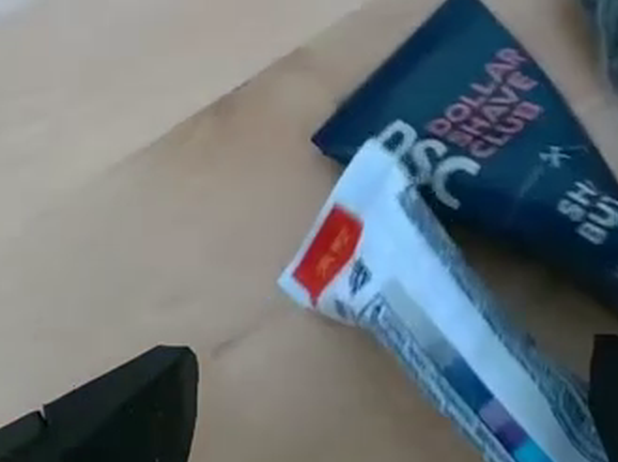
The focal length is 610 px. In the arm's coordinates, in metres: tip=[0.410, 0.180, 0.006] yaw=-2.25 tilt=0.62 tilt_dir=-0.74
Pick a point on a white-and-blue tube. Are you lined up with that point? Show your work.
White-and-blue tube: pixel (453, 357)
Spot straight below the gripper: (391, 356)
Gap right in the picture ≈ 0.008 m
Gap up in the picture ≈ -0.002 m
Picture right, in the arm's axes = (cos(yaw), sin(yaw)) = (cos(-2.25), sin(-2.25)) = (-0.628, -0.778)
Picture up, in the arm's axes = (-sin(yaw), cos(yaw)) = (0.778, -0.628)
Move = gap right × picture right + gap up × picture up = 0.008 × (-0.628, -0.778) + (-0.002) × (0.778, -0.628) = (-0.007, -0.005) m
Target = tip + move = (0.410, 0.180) + (-0.007, -0.005) = (0.403, 0.175) m
Length of the move = √((-0.007)² + (-0.005)²) = 0.009 m
Lined up (within 0.02 m)? 0.009 < 0.02, so yes
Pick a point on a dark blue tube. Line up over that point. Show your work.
Dark blue tube: pixel (613, 228)
Spot straight below the gripper: (391, 356)
Gap right in the picture ≈ 0.032 m
Gap up in the picture ≈ 0.018 m
Picture right, in the arm's axes = (cos(yaw), sin(yaw)) = (cos(-2.25), sin(-2.25)) = (-0.628, -0.778)
Picture up, in the arm's axes = (-sin(yaw), cos(yaw)) = (0.778, -0.628)
Move = gap right × picture right + gap up × picture up = 0.032 × (-0.628, -0.778) + 0.018 × (0.778, -0.628) = (-0.006, -0.036) m
Target = tip + move = (0.410, 0.180) + (-0.006, -0.036) = (0.404, 0.144) m
Length of the move = √((-0.006)² + (-0.036)²) = 0.036 m
Lined up before the move (within 0.02 m)? 0.036 ≥ 0.02, so no
